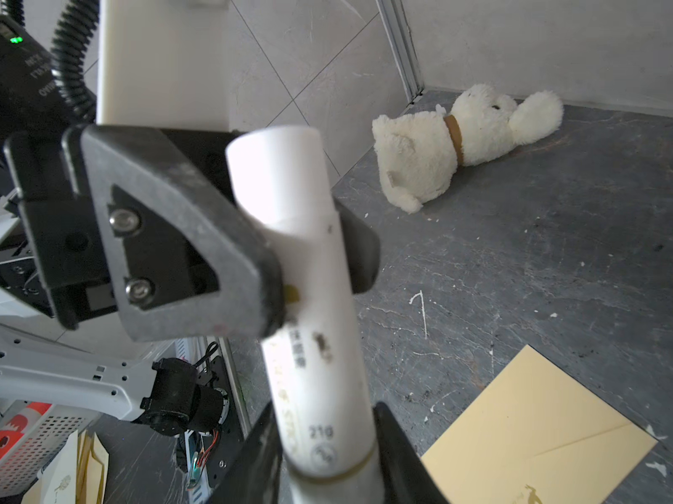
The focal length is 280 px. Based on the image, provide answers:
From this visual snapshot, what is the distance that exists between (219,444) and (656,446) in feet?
1.692

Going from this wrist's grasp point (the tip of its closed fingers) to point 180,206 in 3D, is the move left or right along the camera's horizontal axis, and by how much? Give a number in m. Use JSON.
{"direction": "left", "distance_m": 0.030}

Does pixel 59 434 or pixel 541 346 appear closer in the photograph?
pixel 541 346

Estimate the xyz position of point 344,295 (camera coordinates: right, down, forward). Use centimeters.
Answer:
(0.2, 0.9, 6.4)

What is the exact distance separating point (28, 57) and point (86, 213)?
0.107m

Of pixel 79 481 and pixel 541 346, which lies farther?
pixel 79 481

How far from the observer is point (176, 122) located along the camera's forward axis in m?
0.105

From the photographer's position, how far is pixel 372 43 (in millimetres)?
658

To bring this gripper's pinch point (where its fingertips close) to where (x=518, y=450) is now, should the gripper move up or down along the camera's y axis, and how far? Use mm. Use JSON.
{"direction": "down", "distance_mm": 132}

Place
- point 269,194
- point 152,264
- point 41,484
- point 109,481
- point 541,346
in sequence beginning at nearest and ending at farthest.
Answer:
point 269,194, point 152,264, point 541,346, point 109,481, point 41,484

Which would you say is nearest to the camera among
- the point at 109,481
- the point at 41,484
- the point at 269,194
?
the point at 269,194

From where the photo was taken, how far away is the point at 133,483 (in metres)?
0.498

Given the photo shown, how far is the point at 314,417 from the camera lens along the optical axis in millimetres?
63

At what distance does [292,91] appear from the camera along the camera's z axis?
0.620 metres

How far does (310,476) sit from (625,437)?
0.338 metres

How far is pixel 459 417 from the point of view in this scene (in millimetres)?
321

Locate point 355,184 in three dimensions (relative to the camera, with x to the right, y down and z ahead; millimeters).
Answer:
(41, -144, 644)

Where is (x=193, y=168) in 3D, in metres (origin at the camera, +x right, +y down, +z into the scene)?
(-0.037, -0.020, 0.071)

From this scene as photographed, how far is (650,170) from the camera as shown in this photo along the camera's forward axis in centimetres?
36.0

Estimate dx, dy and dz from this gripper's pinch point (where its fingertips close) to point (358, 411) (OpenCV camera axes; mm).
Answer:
(10, -16, -28)

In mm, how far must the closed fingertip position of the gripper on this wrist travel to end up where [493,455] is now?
292

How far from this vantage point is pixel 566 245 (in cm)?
36.2

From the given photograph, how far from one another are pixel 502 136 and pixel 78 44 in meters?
0.488

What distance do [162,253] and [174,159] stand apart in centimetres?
3.2

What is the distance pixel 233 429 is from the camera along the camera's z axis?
1.468 feet

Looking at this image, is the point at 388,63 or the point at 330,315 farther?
the point at 388,63

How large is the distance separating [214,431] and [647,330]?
0.564 metres
